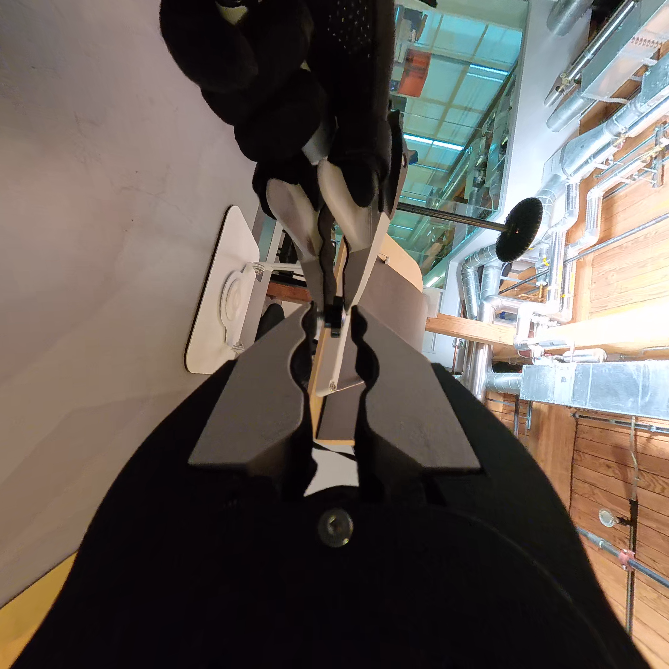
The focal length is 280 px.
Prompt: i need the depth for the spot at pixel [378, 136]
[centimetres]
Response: Roughly 14.6 centimetres.

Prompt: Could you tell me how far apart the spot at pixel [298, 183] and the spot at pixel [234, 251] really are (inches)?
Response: Approximately 10.2 inches.

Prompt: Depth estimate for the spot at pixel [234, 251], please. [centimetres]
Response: Approximately 39.8 centimetres.

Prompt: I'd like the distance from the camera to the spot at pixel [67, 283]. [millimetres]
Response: Roughly 169 millimetres.

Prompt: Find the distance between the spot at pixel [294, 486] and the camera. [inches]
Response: 13.3 inches.

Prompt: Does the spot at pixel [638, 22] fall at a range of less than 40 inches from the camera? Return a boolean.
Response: False

